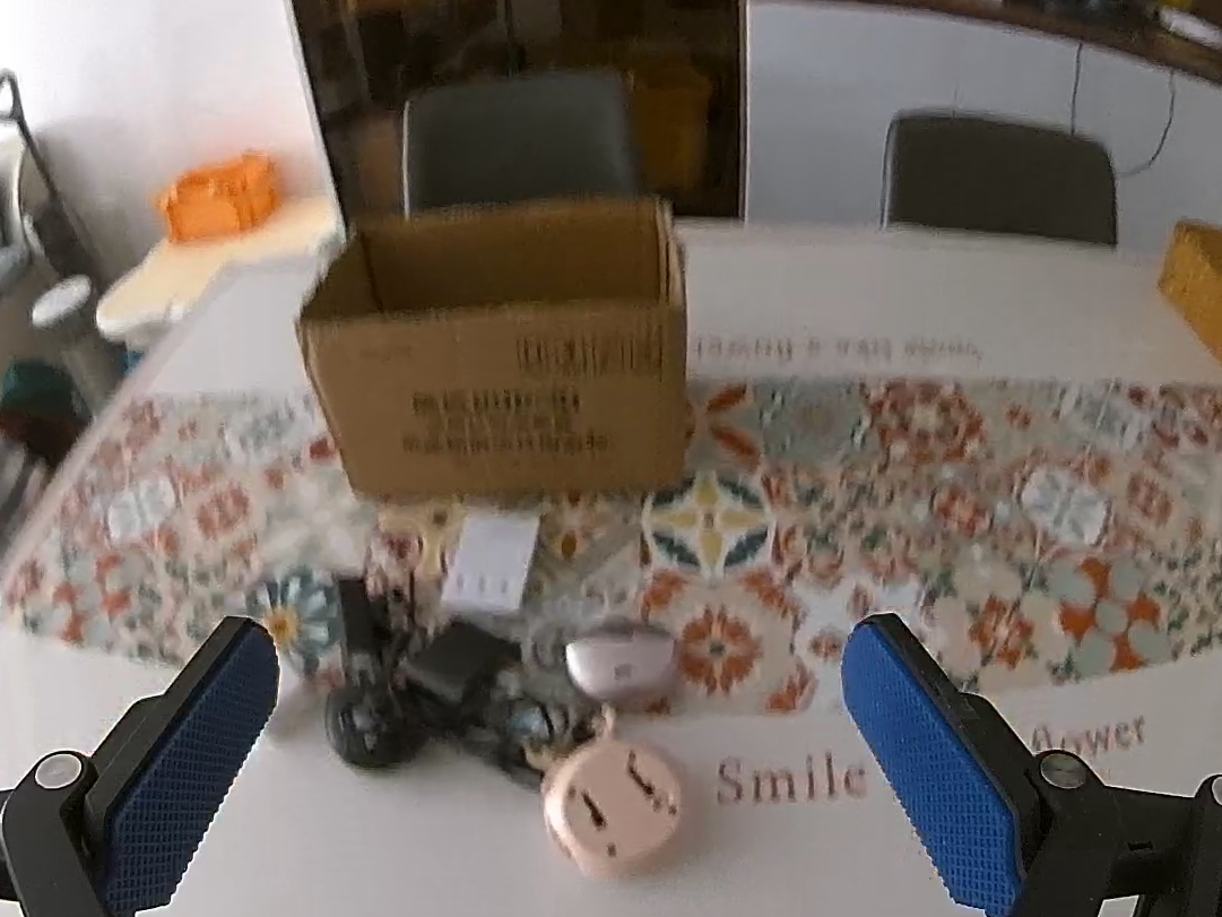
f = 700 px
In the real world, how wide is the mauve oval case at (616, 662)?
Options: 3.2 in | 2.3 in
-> 2.3 in
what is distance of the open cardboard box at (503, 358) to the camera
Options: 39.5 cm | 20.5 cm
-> 39.5 cm
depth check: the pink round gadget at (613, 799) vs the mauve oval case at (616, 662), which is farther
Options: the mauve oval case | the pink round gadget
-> the mauve oval case
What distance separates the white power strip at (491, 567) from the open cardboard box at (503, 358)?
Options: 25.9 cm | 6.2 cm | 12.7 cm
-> 12.7 cm
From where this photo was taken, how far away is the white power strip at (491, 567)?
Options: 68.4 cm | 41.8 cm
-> 41.8 cm
